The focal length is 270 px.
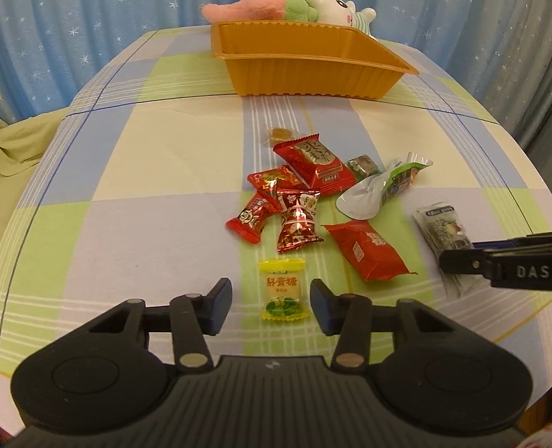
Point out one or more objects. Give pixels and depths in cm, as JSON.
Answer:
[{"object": "yellow candy", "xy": [283, 295], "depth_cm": 16.8}, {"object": "empty orange tray", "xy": [300, 71], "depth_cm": 28.3}, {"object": "green-edged pouch", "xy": [386, 185], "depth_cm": 19.9}]

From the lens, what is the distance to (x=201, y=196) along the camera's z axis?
0.223 m

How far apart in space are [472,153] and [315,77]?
256mm

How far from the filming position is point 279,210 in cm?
20.5

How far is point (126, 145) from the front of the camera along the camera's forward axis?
256 mm

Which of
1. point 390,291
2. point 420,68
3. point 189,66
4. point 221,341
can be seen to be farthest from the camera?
point 420,68

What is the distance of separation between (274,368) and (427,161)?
26.6cm

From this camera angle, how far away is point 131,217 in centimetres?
20.5

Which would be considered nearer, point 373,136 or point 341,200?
point 341,200

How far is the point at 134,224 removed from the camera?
0.660 feet

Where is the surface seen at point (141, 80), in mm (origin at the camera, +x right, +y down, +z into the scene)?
(-213, -227, 341)

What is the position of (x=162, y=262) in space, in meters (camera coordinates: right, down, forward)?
(-0.085, 0.029, 0.185)

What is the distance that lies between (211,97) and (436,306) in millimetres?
342

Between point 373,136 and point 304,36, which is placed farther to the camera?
point 304,36

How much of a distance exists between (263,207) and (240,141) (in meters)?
0.103

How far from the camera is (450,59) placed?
2.345 feet

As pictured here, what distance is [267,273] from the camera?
17.8 centimetres

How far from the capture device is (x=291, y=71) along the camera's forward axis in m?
0.282
